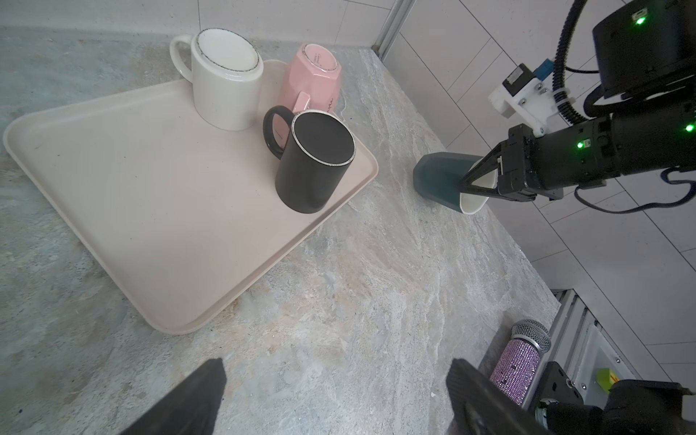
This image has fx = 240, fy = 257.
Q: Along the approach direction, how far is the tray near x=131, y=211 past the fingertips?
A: 172 mm
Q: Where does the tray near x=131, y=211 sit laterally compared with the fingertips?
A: 216 mm to the left
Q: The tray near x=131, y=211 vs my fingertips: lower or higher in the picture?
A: higher
